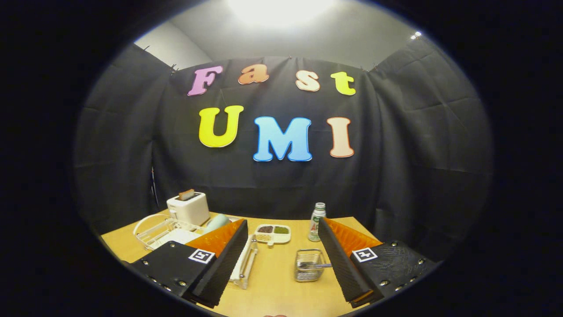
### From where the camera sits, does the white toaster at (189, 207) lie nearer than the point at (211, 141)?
yes

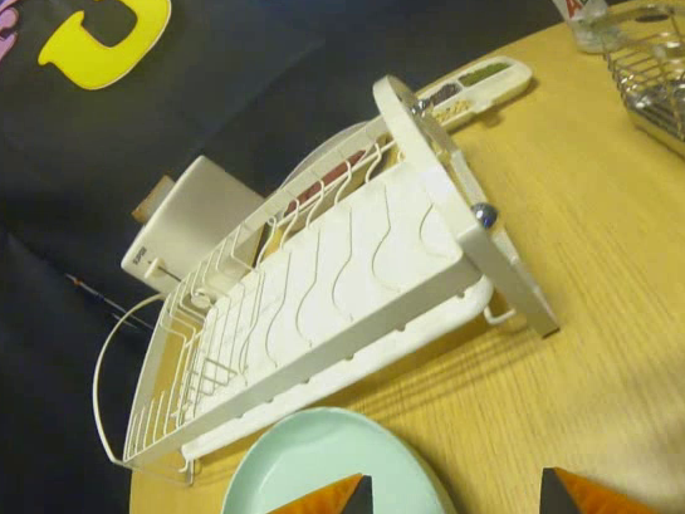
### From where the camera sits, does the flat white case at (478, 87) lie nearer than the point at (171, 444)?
no

